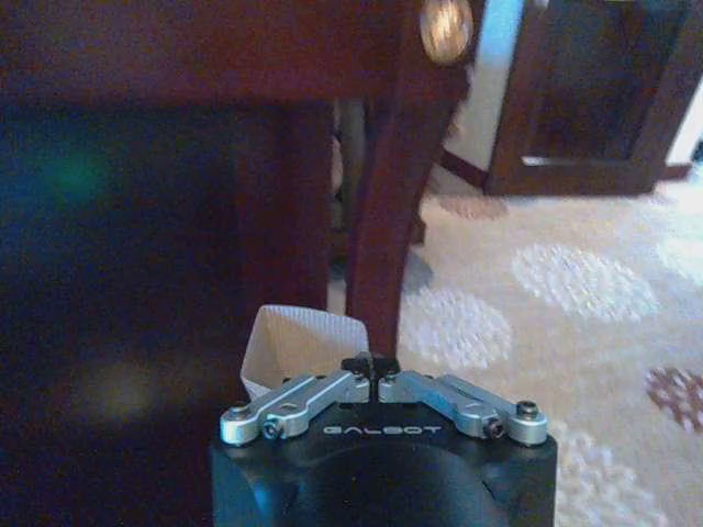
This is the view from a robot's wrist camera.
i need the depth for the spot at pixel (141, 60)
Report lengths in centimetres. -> Measured from the camera, the spot at pixel (141, 60) is 27.7 cm away.
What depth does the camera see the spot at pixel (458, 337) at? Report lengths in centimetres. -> Relative to the camera, the spot at pixel (458, 337) sits at a depth of 110.7 cm.
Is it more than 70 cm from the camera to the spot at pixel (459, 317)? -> yes
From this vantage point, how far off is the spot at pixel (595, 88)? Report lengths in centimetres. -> Along the camera's viewing axis, the spot at pixel (595, 88) is 178.0 cm out.
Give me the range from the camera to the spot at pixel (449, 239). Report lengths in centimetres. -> The distance between the lens and the spot at pixel (449, 239) is 157.0 cm.
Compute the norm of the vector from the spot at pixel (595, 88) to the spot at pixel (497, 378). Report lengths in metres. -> From the spot at pixel (595, 88) to the spot at pixel (497, 378) it is 1.452 m.
